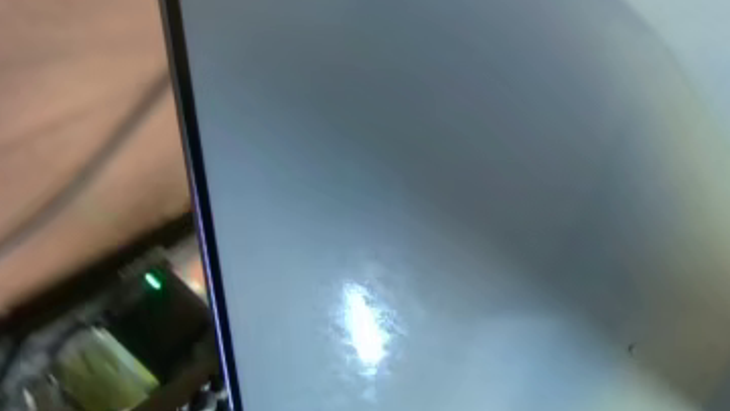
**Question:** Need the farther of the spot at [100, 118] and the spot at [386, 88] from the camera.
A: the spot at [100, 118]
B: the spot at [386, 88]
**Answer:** A

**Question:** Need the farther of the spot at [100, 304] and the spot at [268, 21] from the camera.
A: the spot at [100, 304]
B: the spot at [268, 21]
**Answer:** A

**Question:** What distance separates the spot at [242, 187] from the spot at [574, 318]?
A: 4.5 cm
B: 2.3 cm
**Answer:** A

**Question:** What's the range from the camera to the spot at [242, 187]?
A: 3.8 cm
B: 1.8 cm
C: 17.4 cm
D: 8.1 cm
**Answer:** D

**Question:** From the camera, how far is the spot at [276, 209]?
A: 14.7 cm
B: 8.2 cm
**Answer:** B

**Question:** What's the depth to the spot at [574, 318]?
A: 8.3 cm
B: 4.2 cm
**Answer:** A

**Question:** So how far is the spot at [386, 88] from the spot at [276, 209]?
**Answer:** 2.0 cm.

